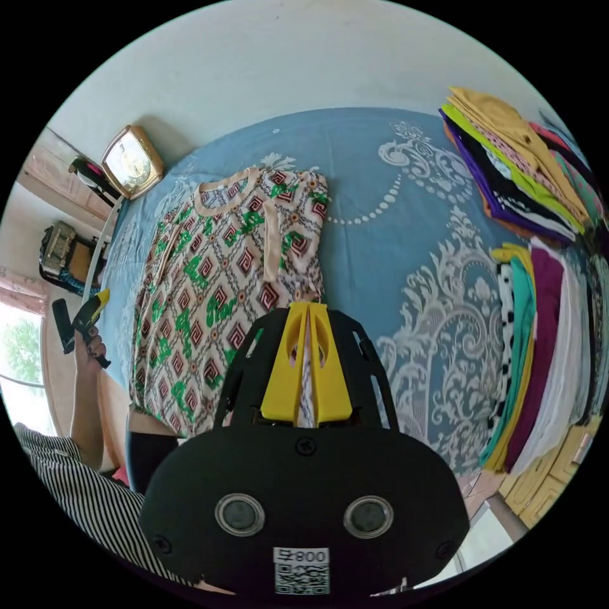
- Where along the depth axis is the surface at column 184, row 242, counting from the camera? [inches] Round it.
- The distance between the lens and the surface at column 184, row 242 is 19 inches.
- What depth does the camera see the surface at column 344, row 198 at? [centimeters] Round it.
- In this image, the depth of the surface at column 344, row 198 is roughly 38 centimeters.
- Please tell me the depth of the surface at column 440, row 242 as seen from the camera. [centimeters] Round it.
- The depth of the surface at column 440, row 242 is 30 centimeters.
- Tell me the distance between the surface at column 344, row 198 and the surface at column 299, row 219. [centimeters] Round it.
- The distance from the surface at column 344, row 198 to the surface at column 299, row 219 is 13 centimeters.
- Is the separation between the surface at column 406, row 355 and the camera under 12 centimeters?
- no
